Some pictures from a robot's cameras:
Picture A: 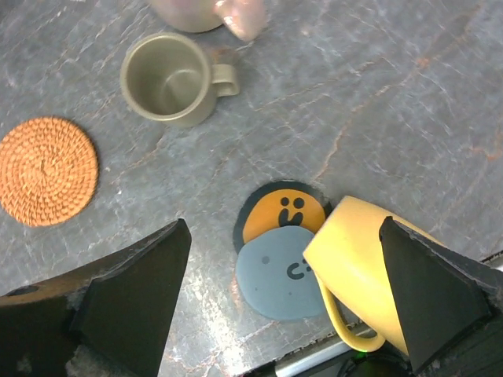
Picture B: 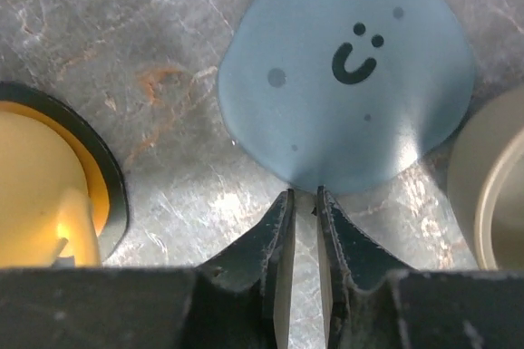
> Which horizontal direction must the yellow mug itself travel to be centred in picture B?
right
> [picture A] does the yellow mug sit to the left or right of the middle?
right
